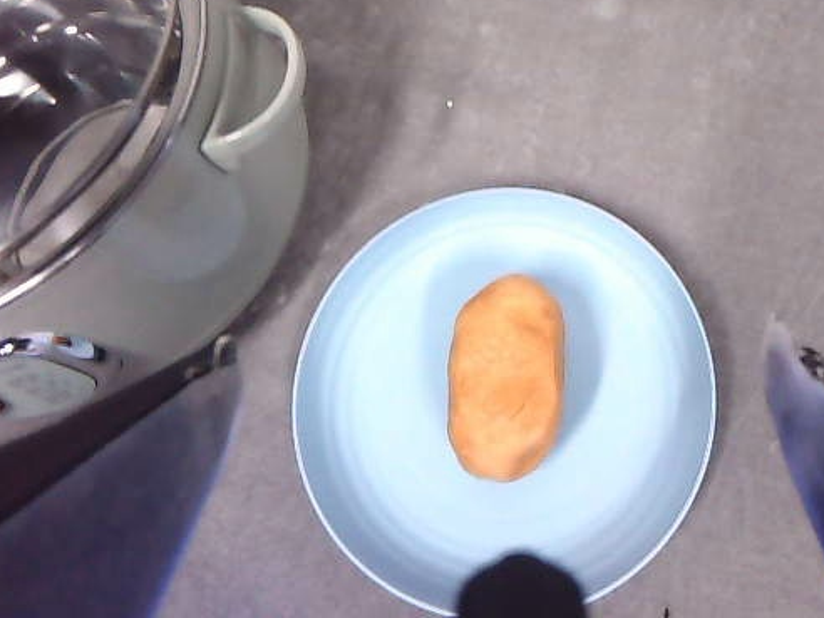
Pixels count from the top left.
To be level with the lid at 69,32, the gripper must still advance 0.31 m.
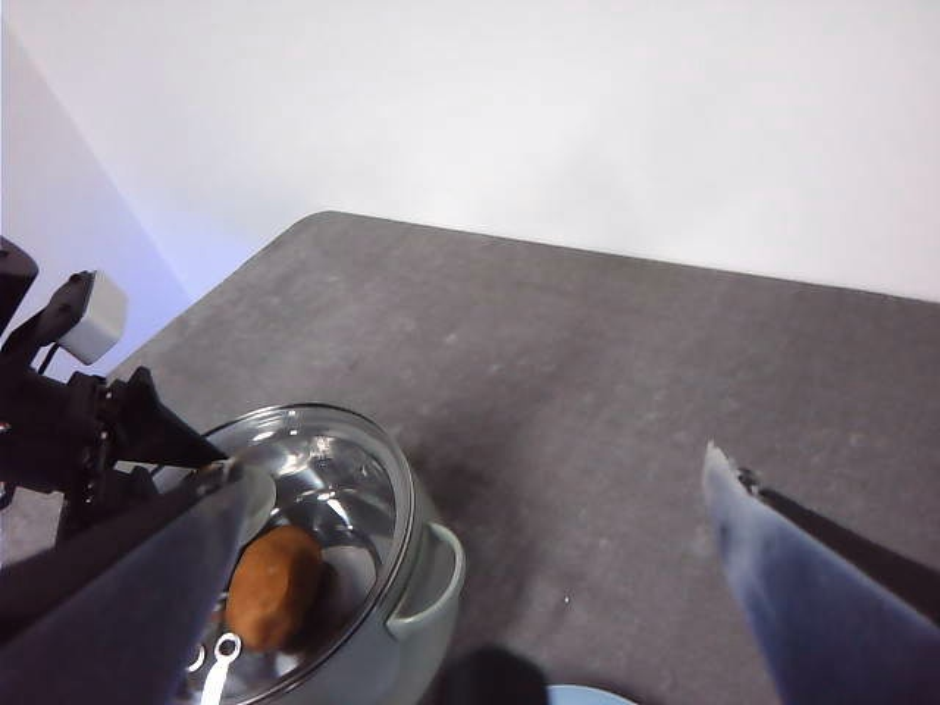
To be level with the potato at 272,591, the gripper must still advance 0.26 m.
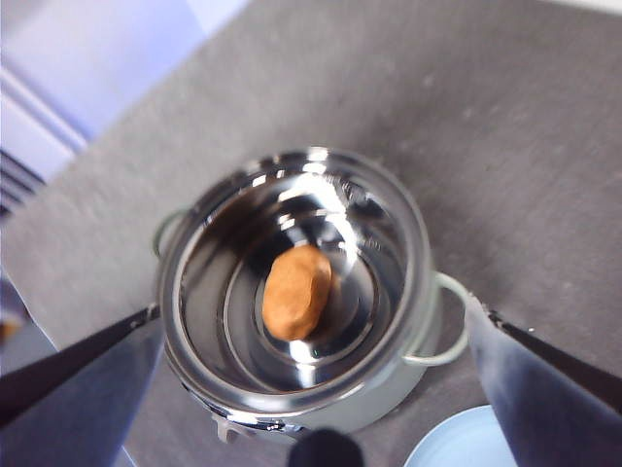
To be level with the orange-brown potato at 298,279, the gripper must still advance 0.23 m.
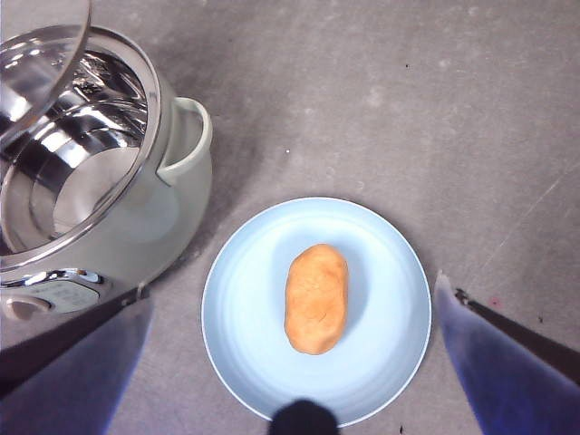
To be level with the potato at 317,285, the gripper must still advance 0.17 m.
